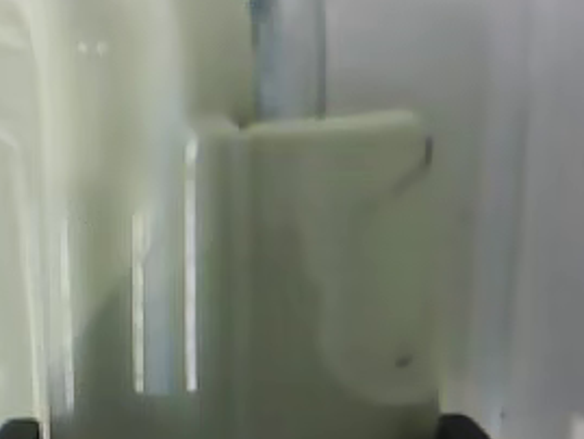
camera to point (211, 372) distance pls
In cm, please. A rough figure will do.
9 cm
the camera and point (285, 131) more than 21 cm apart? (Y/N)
N
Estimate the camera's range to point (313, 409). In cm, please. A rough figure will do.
10 cm
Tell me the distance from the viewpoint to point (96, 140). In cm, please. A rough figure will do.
10 cm
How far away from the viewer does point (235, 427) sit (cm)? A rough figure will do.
9 cm
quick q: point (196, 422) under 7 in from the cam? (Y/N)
Y
